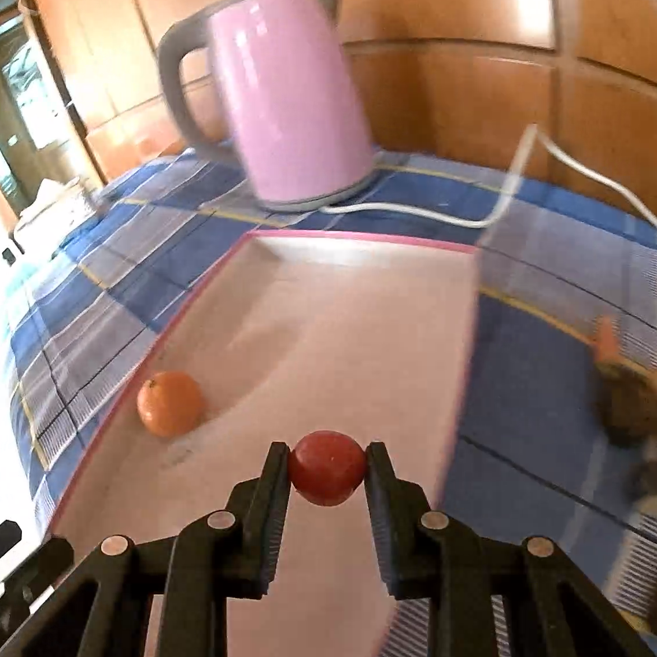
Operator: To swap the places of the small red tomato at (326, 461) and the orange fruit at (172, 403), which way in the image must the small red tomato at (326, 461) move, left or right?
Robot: Left
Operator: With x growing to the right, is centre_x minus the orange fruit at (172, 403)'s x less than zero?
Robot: No
